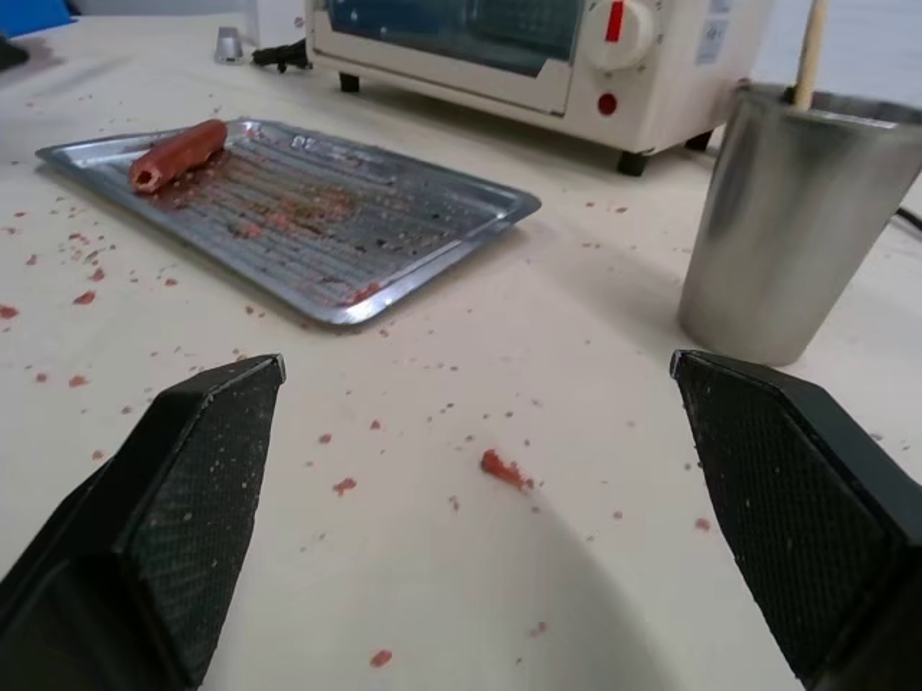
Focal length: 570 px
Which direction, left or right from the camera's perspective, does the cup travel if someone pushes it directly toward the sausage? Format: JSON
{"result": "left"}
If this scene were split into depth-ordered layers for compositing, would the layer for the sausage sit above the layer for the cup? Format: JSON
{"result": "no"}
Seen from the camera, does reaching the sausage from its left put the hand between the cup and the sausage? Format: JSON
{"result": "no"}
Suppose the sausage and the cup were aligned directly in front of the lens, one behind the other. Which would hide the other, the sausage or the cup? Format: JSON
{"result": "the cup"}
